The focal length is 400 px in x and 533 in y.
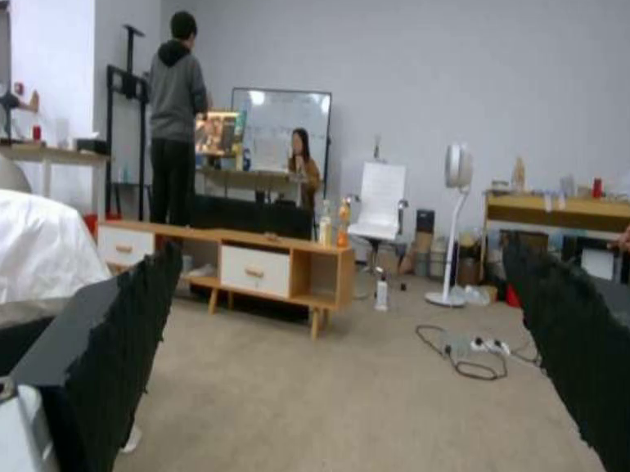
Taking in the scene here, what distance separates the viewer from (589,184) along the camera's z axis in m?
4.286

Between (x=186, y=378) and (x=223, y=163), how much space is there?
241.9 cm

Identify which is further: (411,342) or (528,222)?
(528,222)

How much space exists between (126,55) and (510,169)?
14.469 feet

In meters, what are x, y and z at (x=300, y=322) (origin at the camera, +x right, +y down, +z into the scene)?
(-0.086, 0.401, 2.461)

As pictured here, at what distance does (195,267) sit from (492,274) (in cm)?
280.9

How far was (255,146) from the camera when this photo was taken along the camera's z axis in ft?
12.095

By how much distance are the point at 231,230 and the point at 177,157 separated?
95.6 cm

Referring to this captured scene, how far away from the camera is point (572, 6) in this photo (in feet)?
14.236

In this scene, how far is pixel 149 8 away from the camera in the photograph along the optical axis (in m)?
4.773

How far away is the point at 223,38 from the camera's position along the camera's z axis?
568.3cm

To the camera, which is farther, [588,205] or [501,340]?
[588,205]

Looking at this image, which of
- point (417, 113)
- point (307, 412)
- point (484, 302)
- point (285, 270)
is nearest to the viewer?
point (307, 412)

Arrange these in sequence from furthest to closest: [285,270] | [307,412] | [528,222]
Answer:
[528,222] → [285,270] → [307,412]

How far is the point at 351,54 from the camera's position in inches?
202.33

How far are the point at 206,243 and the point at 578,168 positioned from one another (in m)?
4.023

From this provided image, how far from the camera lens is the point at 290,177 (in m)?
3.636

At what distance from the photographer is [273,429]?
1.308 metres

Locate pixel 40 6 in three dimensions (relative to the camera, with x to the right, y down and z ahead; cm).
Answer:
(-287.6, -180.6, 420.7)

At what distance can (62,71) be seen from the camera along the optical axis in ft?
13.637

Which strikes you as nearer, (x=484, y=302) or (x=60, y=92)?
(x=484, y=302)

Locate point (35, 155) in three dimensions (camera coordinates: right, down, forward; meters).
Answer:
(-1.908, -0.411, 2.716)

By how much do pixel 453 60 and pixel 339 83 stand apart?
1404 millimetres
